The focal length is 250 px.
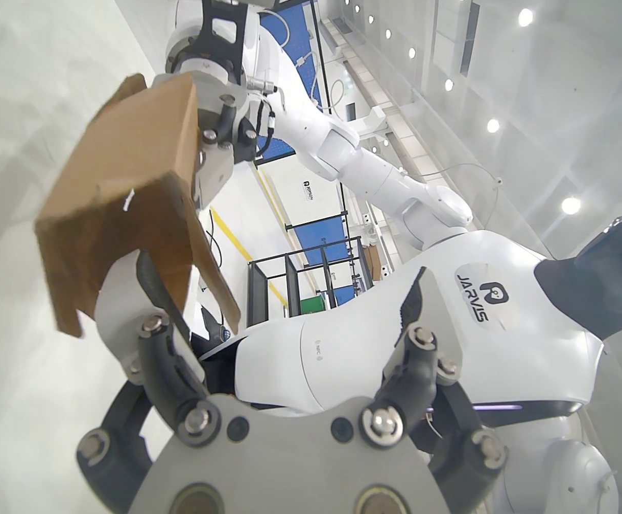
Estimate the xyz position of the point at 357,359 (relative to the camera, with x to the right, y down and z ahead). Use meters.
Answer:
(0.084, 0.183, 0.443)

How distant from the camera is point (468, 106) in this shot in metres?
3.75

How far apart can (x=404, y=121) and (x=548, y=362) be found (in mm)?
5845

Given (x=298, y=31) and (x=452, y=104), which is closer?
(x=298, y=31)

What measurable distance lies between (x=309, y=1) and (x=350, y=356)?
9.834 feet

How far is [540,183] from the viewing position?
3.05m

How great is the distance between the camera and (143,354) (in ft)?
0.23

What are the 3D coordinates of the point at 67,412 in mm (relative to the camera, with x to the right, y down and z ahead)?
(-222, 142, 190)

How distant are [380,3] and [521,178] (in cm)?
439.3

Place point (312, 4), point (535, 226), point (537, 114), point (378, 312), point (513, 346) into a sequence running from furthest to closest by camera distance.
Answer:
point (535, 226)
point (537, 114)
point (312, 4)
point (378, 312)
point (513, 346)

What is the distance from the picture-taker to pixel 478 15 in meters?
3.04

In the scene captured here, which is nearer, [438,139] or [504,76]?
[504,76]

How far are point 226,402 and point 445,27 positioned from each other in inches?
211.72

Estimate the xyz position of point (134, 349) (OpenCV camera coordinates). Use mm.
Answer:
(-59, 31, 76)

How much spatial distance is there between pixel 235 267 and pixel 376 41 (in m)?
6.04

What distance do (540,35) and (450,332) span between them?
4120 millimetres

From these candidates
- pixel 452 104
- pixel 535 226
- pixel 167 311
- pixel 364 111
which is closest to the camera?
pixel 167 311

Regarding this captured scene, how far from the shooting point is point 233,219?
226.0 centimetres

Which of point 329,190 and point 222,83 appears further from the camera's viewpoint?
point 329,190

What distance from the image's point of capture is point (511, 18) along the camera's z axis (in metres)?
2.65

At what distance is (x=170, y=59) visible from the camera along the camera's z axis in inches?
7.73

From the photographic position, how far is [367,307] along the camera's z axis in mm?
478

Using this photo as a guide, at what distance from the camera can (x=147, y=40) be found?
142.7cm
